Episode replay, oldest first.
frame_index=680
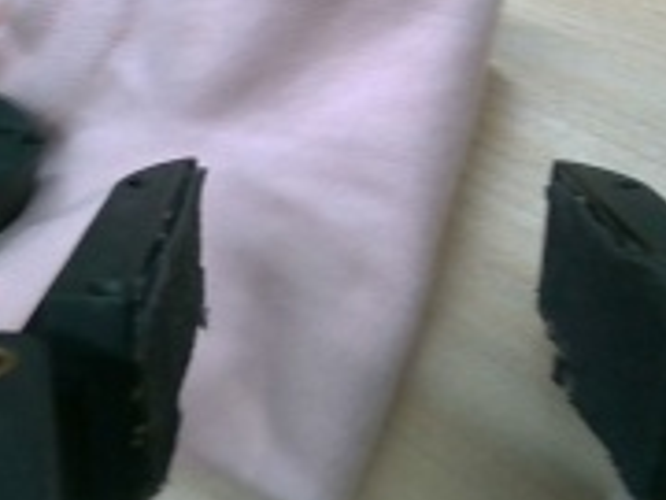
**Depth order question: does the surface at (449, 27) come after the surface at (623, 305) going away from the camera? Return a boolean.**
True

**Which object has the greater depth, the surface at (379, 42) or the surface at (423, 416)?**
The surface at (423, 416) is farther.

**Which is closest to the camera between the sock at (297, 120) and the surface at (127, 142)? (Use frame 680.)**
The nearer one is the sock at (297, 120).

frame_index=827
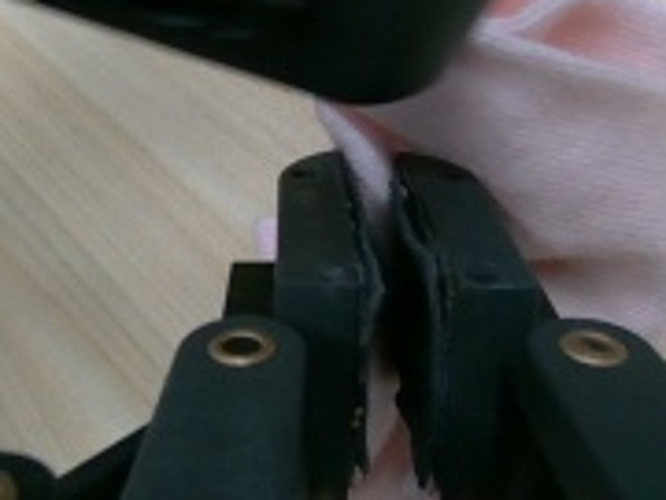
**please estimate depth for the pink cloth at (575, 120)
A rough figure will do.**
Somewhere near 9 cm.

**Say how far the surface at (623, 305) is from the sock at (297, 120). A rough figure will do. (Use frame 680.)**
Just about 4 cm.

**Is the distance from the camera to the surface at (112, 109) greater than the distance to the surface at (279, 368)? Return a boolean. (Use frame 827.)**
True

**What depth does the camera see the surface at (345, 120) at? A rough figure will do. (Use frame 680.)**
It's about 10 cm away.

